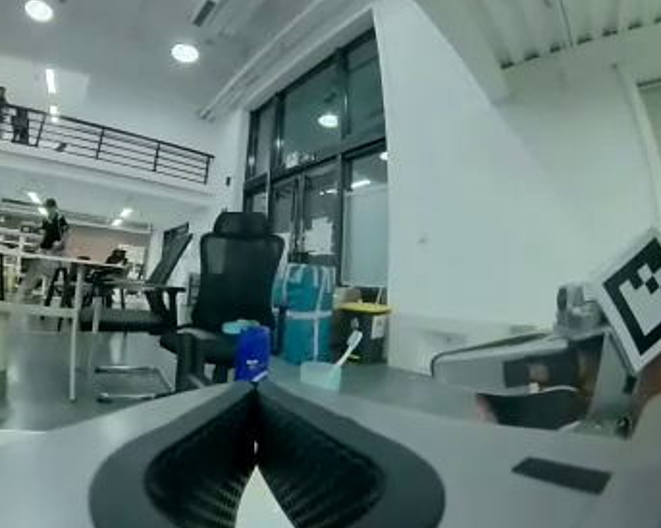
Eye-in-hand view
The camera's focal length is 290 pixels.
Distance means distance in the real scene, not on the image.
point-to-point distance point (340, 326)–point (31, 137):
627 cm.
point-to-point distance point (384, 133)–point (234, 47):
374 cm.
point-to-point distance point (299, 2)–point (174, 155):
393 cm.
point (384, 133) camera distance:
342 cm.
